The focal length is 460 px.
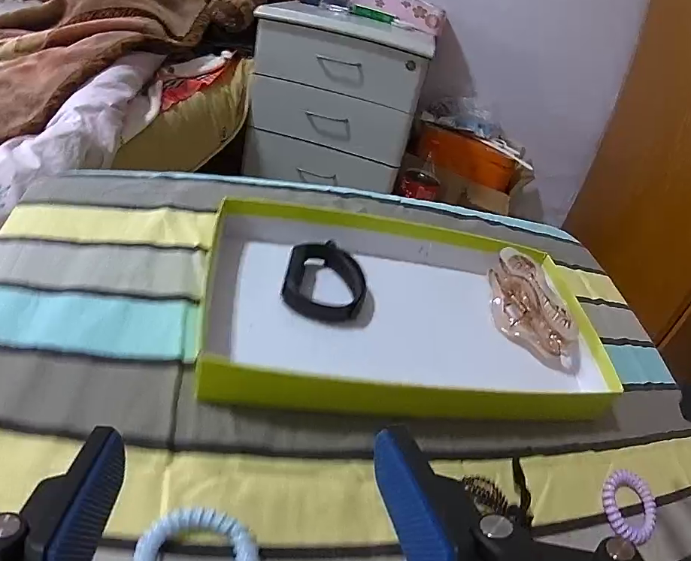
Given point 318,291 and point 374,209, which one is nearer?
point 318,291

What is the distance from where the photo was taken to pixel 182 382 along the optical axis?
0.745 ft

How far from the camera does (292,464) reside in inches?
8.28

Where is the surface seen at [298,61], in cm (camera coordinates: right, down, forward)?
(-8.6, -49.7, 96.7)

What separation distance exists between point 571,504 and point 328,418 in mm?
162

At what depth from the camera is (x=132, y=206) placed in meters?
0.336

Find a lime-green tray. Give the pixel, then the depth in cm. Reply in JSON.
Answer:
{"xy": [389, 397], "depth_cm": 23.2}

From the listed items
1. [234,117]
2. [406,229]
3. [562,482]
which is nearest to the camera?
[562,482]

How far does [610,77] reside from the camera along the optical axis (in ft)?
3.992

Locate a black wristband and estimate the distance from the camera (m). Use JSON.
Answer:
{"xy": [323, 285], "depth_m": 0.316}

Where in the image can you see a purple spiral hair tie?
(628, 506)

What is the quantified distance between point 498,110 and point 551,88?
200mm

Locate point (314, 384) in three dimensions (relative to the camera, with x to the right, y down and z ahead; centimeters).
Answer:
(-1.4, 4.9, 21.7)

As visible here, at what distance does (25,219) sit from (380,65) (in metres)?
0.843

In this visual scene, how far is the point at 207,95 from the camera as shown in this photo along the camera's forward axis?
0.916 m

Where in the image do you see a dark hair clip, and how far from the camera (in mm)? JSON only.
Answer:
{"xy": [491, 495], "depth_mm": 219}

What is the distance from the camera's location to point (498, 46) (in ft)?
4.130

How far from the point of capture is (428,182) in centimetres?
120.1

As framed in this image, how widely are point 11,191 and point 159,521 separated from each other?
1.457ft

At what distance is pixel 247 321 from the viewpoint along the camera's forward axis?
271 mm

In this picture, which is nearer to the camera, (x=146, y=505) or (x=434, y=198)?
(x=146, y=505)
